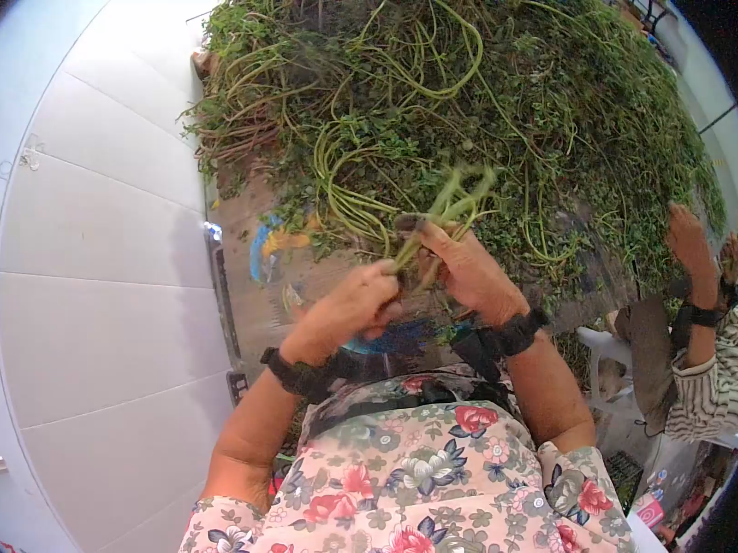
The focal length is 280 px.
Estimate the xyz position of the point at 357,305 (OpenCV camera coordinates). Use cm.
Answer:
(-1.0, 2.7, 26.2)

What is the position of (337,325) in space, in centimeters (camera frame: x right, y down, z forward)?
(-2.9, 4.6, 26.0)

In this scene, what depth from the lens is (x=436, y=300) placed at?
378 mm

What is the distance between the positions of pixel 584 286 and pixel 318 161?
0.453 meters

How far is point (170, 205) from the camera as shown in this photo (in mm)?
992

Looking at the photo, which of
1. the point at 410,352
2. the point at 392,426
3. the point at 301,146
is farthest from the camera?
the point at 301,146

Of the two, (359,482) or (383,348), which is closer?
(359,482)

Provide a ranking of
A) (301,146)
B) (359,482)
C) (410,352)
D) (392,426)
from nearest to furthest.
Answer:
(359,482), (392,426), (410,352), (301,146)

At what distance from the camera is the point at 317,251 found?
0.408 m

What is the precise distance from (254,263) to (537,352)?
41.1 cm

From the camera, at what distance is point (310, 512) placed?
0.521 ft

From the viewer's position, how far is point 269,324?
41.2cm

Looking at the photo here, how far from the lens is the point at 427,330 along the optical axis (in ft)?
1.241

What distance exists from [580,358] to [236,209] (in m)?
1.352

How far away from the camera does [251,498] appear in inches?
7.81

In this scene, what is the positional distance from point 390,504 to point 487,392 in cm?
21.4

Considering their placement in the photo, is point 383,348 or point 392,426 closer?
point 392,426

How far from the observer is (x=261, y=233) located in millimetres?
426

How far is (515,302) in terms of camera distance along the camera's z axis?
10.14 inches

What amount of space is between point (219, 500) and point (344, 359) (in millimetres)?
258

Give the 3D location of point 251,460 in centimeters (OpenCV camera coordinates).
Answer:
(-12.5, 20.2, 24.3)

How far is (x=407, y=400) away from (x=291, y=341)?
0.482 ft

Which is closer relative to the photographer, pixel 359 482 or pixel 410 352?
pixel 359 482
